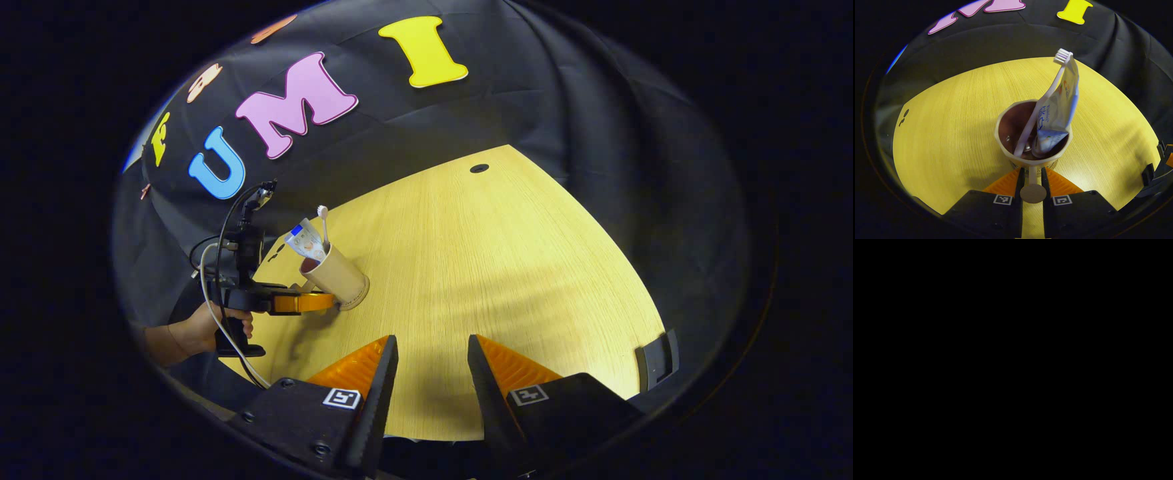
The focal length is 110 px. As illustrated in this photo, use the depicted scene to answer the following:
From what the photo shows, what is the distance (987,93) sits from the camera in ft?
0.972

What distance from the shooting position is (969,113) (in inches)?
10.09

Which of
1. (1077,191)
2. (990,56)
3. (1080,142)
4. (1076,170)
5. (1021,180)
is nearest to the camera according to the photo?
(1077,191)

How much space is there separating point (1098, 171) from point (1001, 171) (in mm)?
184

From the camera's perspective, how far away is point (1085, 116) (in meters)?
0.210

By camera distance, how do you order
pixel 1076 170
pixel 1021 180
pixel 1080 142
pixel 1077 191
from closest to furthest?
1. pixel 1077 191
2. pixel 1021 180
3. pixel 1076 170
4. pixel 1080 142

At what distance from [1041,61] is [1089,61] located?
1.190 ft

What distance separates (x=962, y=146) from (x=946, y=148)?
0.048 meters

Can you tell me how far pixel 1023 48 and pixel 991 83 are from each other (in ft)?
0.787

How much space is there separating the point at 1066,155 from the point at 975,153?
0.174 m

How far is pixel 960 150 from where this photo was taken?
0.646 feet

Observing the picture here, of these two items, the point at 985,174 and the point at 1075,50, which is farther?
the point at 1075,50

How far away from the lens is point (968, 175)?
0.538ft

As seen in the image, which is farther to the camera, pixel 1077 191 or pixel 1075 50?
pixel 1075 50

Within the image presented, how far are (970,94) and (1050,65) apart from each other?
342 millimetres

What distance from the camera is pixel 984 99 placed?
28.0 centimetres

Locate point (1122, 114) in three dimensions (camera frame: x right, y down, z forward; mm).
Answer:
(317, -22, 190)

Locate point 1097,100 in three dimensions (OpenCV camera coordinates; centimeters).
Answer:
(23.7, -6.7, 23.4)

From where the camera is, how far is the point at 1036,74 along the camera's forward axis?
33.3 cm

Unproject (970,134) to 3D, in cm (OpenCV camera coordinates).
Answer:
(-9.9, 3.7, 22.1)

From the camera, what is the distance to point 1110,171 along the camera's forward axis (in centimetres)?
12.0

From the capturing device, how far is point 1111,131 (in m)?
0.171

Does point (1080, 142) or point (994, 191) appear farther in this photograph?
point (1080, 142)
